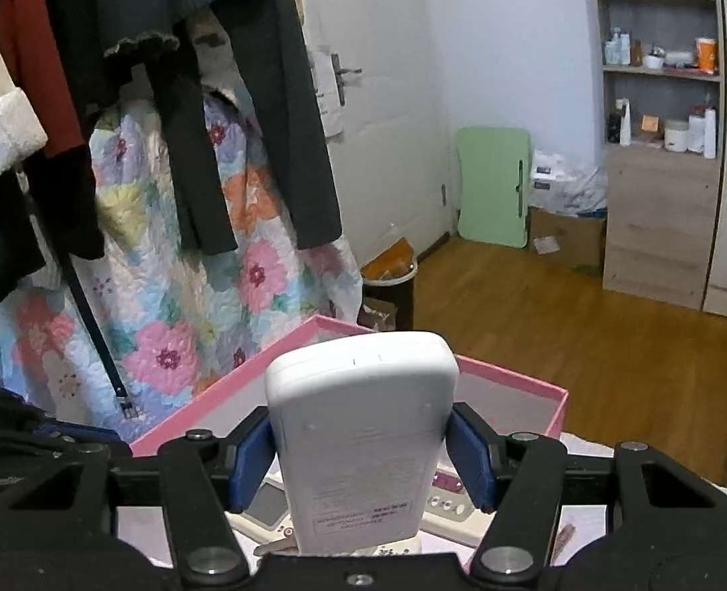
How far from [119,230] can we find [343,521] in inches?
31.36

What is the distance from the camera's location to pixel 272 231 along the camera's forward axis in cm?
115.6

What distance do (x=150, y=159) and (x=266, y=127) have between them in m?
0.24

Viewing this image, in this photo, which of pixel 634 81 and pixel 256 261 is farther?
pixel 634 81

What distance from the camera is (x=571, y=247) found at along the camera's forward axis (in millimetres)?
2068

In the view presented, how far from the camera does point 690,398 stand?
1.30m

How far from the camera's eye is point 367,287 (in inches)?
67.20

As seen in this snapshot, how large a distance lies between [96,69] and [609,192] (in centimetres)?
176.6

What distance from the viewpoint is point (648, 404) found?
1.32 m

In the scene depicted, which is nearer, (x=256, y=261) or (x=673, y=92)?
(x=256, y=261)

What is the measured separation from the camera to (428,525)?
310 millimetres

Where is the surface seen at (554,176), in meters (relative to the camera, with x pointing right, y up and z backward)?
(0.815, 0.509, -1.983)

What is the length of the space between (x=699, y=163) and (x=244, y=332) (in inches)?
64.20

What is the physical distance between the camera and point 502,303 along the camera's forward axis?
197.0 centimetres

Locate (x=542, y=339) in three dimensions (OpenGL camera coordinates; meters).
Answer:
(0.643, -0.158, -1.712)

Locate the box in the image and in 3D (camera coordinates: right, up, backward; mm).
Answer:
(506, 386), at (89, -56, -296)

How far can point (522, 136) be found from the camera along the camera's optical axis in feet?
7.09

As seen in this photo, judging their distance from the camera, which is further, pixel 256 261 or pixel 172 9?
pixel 256 261
